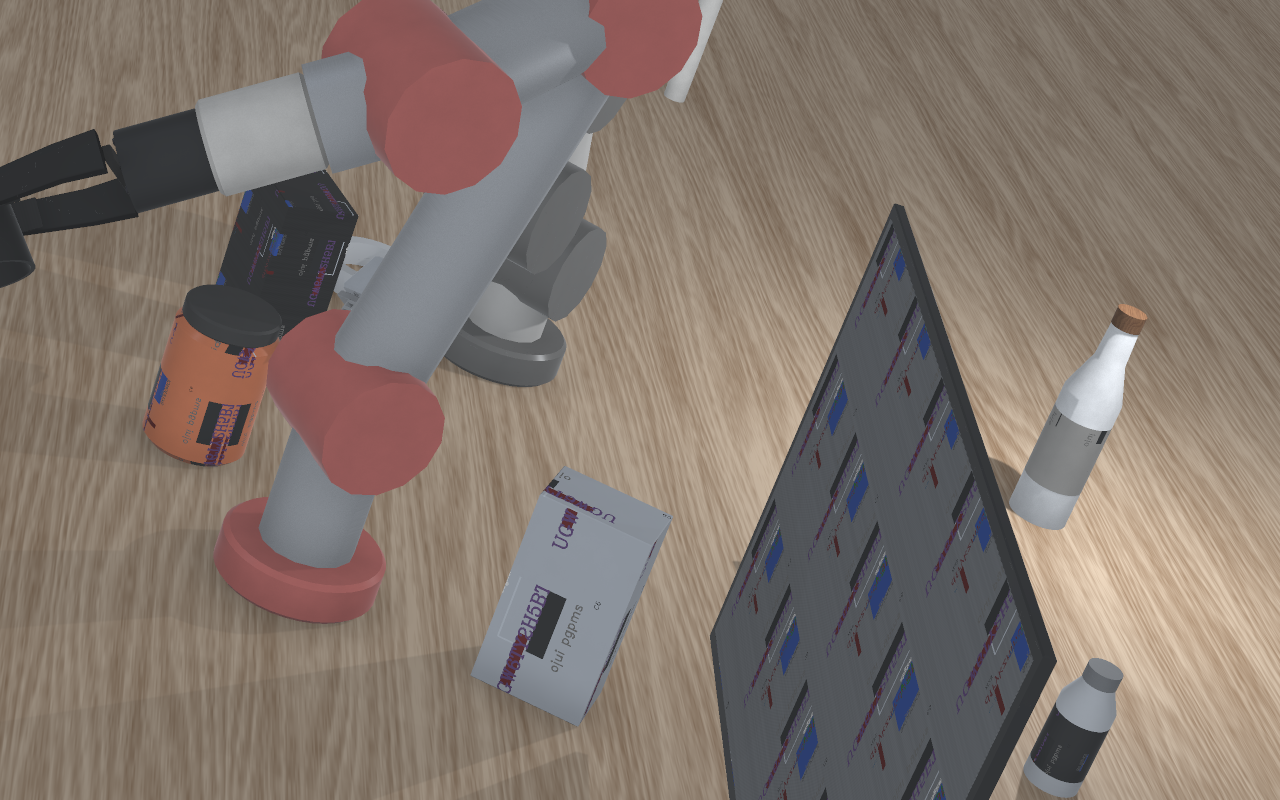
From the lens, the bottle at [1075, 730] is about 2.2 m away.
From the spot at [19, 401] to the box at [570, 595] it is 0.5 m.
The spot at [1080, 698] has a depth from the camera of 2.2 m.
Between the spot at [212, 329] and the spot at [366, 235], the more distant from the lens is the spot at [366, 235].
